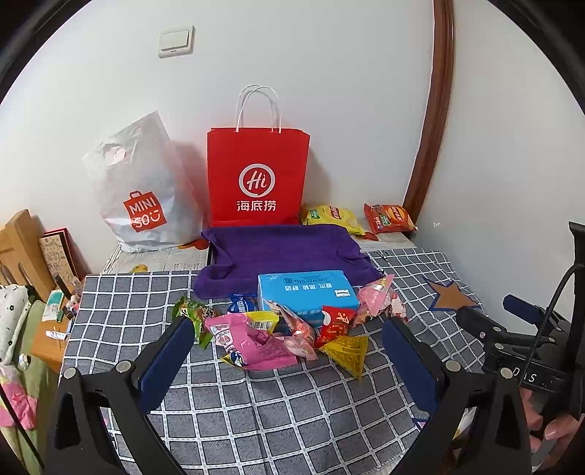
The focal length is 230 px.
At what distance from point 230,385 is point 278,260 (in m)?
0.300

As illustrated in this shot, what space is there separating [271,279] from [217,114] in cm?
42.6

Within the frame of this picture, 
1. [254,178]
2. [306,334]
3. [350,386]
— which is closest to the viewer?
[350,386]

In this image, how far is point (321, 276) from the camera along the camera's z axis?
0.383m

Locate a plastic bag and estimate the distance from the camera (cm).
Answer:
(141, 194), 39.9 cm

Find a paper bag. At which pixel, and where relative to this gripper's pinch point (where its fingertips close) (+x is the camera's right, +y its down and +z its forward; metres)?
(258, 179), offset (-0.069, -0.207, 0.370)

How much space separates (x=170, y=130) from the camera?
1.478 feet

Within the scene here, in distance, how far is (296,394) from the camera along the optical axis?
0.254 meters

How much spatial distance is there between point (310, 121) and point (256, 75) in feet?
0.637

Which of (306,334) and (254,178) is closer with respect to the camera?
(306,334)

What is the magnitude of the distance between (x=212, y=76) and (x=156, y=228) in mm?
393

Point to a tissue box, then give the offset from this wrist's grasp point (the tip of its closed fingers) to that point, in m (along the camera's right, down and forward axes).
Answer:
[305, 294], offset (0.028, 0.029, 0.215)

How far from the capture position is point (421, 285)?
0.466m

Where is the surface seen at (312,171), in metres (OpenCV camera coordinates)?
(0.073, -0.242, 0.628)

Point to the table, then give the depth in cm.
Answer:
(293,420), 22.8 cm

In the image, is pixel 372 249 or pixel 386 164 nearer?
pixel 372 249

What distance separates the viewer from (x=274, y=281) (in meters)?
0.362

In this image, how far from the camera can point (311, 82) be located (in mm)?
456

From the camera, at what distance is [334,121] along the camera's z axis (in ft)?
1.781

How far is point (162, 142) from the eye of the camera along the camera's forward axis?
1.217 ft

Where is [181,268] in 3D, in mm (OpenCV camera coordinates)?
(-231, 32, 450)

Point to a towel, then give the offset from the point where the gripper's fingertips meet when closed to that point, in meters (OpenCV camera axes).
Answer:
(282, 249), offset (-0.014, -0.046, 0.411)
